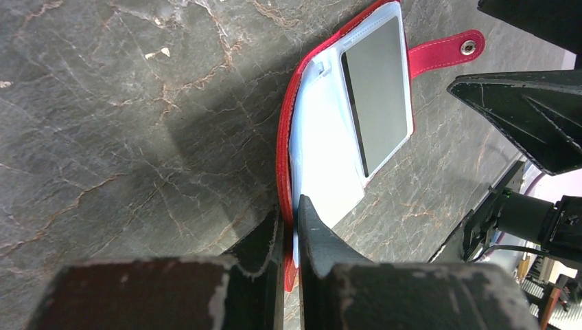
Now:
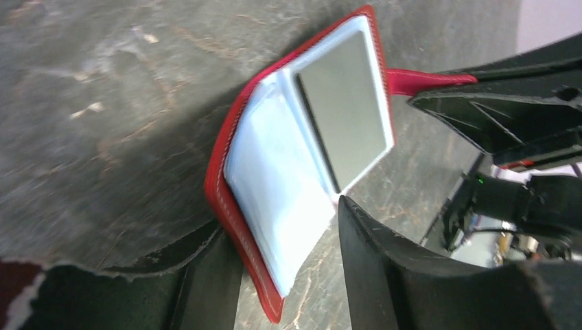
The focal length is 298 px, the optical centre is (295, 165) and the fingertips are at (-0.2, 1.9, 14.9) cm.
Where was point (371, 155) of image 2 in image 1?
[395, 139]
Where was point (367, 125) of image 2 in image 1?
[393, 108]
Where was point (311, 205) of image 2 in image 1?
[343, 181]
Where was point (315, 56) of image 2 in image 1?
[358, 37]
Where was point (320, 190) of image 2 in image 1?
[352, 170]
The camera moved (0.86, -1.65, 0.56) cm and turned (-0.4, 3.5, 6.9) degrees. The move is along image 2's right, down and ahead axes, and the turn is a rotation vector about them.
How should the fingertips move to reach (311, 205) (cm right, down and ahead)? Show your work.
Same point in image 1: (343, 181)
Lens distortion: small
With the camera's turn undone = (343, 181) rotated by (0.4, -3.5, -6.9) degrees = (326, 174)
Disparity in y = 174 - 205 = -31 px
Pixels from centre = 174 - 165 = 9 px
Depth = (focal length · move down - pixels from centre · move ahead) / disparity = (298 · (-1.65) - 9 · 0.56) / (-31) = (-491.7 - 5.04) / (-31) = -496.74 / (-31) = 16.0 cm
Right of the camera = (x - centre x) · depth / focal length = (311 - 295) · 16.0 / 298 = 0.9 cm
Down from the camera = (y - centre y) · depth / focal length = (205 - 165) · 16.0 / 298 = 2.1 cm
From the fingertips = (right, down, depth) - fingertips = (0.9, 2.1, 16.0) - (-0.2, 1.9, 14.9) = (1.1, 0.2, 1.1) cm
Between the fingers? maybe
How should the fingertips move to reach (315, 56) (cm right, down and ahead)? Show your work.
Same point in image 1: (358, 37)
Lens distortion: small
With the camera's turn undone = (358, 37) rotated by (0.4, -3.5, -6.9) degrees = (324, 30)
Disparity in y = 30 - 56 = -26 px
Pixels from centre = 30 - 165 = -135 px
Depth = (focal length · move down - pixels from centre · move ahead) / disparity = (298 · (-1.65) - (-135) · 0.56) / (-26) = (-491.7 - (-75.6)) / (-26) = -416.1 / (-26) = 16.0 cm
Right of the camera = (x - centre x) · depth / focal length = (315 - 295) · 16.0 / 298 = 1.1 cm
Down from the camera = (y - centre y) · depth / focal length = (56 - 165) · 16.0 / 298 = -5.9 cm
From the fingertips = (right, down, depth) - fingertips = (1.1, -5.9, 16.0) - (-0.2, 1.9, 14.9) = (1.3, -7.8, 1.1) cm
Between the fingers? no
